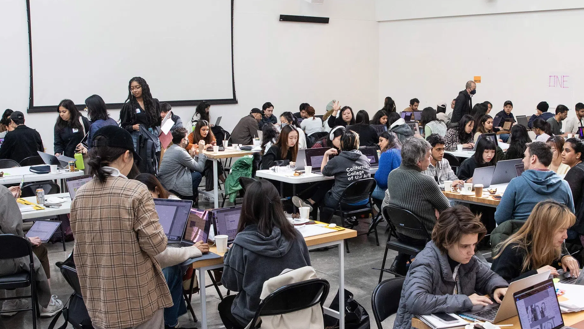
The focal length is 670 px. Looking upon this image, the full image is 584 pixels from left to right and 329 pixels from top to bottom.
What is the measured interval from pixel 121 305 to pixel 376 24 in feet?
45.6

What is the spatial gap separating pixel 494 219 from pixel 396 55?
10640mm

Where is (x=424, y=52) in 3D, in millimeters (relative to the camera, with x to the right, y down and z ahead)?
(3064, -2581, 15158)

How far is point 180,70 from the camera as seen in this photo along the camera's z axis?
44.1ft

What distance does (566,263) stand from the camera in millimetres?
3949

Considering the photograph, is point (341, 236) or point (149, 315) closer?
point (149, 315)

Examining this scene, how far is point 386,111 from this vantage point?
11597 millimetres

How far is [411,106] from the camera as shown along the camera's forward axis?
44.4 feet

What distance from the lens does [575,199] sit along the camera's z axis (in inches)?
213

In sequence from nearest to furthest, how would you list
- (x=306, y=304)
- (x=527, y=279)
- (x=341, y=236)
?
1. (x=527, y=279)
2. (x=306, y=304)
3. (x=341, y=236)

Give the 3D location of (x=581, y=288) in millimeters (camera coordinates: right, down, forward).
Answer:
(1584, 679, 3531)

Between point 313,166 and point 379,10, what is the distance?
9140 millimetres

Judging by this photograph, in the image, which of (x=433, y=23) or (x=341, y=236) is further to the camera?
(x=433, y=23)

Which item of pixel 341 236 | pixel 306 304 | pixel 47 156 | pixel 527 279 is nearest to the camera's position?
pixel 527 279

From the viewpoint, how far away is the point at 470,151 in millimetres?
9299

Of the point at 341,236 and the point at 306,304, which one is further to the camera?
the point at 341,236

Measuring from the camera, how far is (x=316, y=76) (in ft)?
50.6

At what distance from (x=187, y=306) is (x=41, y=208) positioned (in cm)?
164

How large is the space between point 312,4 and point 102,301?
1251 centimetres

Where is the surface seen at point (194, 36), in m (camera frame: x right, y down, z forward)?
(-1.93, -2.55, 13.51)

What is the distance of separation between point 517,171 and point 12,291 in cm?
495

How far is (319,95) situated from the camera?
15544 mm

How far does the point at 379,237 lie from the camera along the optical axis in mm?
7896
